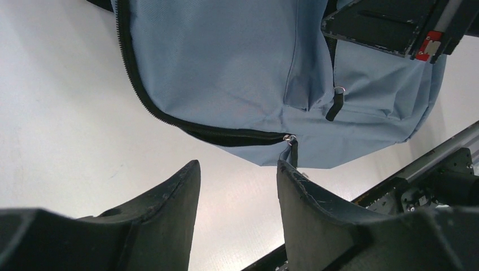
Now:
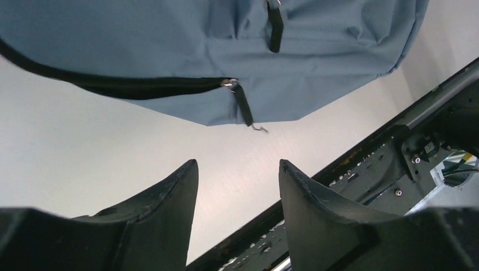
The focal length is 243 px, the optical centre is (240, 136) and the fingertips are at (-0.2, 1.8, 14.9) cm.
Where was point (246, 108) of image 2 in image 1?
[295, 157]
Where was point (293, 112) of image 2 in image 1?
[328, 163]
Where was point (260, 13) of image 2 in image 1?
[329, 95]
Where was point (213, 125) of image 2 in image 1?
[265, 165]
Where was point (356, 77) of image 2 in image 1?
[379, 142]
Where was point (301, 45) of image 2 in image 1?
[347, 116]
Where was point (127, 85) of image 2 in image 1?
[218, 133]
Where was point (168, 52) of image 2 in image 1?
[253, 112]
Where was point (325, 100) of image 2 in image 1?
[353, 156]
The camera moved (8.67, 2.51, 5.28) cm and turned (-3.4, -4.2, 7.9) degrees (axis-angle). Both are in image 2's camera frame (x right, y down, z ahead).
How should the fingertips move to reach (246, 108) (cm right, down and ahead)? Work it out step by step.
In image 1: (295, 157)
Lens distortion: small
Without the rotation = (295, 157) rotated by (3.4, 4.2, -7.9) degrees = (315, 134)
Disparity in x = 315 − 246 = 69 px
Pixels from centre = 315 − 240 = 75 px
Depth = (focal length × move right − pixels from centre × move ahead) / disparity = (243 × 8.67 − 75 × 5.28) / 69 = (2106.81 − 396) / 69 = 1710.81 / 69 = 24.8 cm
Right of the camera = (x − centre x) × depth / focal length = (246 − 240) × 24.8 / 243 = 0.6 cm
Down from the camera = (y − centre y) × depth / focal length = (108 − 136) × 24.8 / 243 = -2.9 cm
From the fingertips = (right, down, depth) − fingertips = (0.6, -2.9, 24.8) − (-0.2, 1.8, 14.9) = (0.8, -4.7, 9.9) cm
Between the fingers? no
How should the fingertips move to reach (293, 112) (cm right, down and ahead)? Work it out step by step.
In image 1: (328, 163)
Lens distortion: small
Without the rotation = (328, 163) rotated by (3.4, 4.2, -7.9) degrees = (350, 135)
Disparity in x = 350 − 293 = 57 px
Pixels from centre = 350 − 240 = 110 px
Depth = (focal length × move right − pixels from centre × move ahead) / disparity = (243 × 8.67 − 110 × 5.28) / 57 = (2106.81 − 580.8) / 57 = 1526.01 / 57 = 26.8 cm
Right of the camera = (x − centre x) × depth / focal length = (293 − 240) × 26.8 / 243 = 5.8 cm
Down from the camera = (y − centre y) × depth / focal length = (112 − 136) × 26.8 / 243 = -2.6 cm
From the fingertips = (right, down, depth) − fingertips = (5.8, -2.6, 26.8) − (-0.2, 1.8, 14.9) = (6.0, -4.4, 11.9) cm
Between the fingers? no
